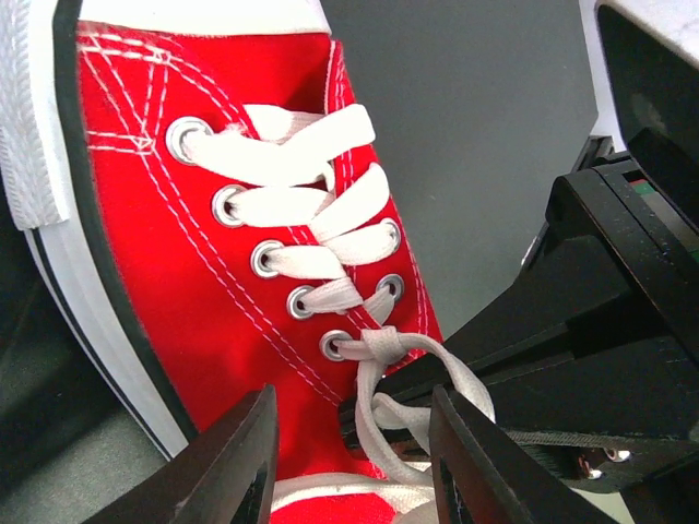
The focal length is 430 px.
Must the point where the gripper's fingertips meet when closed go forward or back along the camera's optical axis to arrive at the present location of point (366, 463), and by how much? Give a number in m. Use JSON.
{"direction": "forward", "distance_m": 0.026}

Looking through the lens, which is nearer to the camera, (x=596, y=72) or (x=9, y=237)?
(x=9, y=237)

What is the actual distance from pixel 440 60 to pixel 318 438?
0.728 feet

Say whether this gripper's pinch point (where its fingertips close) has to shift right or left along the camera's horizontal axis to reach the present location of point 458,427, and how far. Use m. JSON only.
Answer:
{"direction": "right", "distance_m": 0.018}

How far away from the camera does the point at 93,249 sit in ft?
0.28

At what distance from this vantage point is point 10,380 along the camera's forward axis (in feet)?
0.31

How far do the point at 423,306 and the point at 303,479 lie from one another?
57mm

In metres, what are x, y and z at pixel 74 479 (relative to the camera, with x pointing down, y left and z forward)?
(0.052, 0.067, 0.103)

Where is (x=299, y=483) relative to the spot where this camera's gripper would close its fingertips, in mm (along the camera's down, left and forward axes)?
(19, 13, 6)

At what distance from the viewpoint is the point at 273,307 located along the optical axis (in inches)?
4.32

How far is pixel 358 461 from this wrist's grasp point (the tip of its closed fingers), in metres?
0.04

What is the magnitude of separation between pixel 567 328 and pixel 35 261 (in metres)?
0.12

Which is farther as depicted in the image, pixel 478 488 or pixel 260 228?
pixel 260 228

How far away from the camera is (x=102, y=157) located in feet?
0.27

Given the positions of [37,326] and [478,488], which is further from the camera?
[37,326]

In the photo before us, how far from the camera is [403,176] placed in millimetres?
215

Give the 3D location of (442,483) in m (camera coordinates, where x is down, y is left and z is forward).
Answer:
(0.043, -0.018, 0.084)

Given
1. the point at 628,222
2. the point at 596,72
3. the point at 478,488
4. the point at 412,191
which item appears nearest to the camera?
the point at 478,488

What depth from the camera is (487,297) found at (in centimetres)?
29.0

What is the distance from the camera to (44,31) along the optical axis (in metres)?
0.08

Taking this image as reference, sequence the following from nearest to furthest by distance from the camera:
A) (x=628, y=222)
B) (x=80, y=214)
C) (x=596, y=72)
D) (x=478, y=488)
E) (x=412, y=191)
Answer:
(x=478, y=488)
(x=80, y=214)
(x=628, y=222)
(x=412, y=191)
(x=596, y=72)

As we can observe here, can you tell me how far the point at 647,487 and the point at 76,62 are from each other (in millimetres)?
159

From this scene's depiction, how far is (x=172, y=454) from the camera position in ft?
0.34

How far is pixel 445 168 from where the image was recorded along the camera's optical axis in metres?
0.25

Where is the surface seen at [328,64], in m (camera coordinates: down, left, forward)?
(-0.052, 0.006, 0.110)

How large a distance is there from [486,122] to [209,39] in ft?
0.81

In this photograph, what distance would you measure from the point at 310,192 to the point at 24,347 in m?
0.07
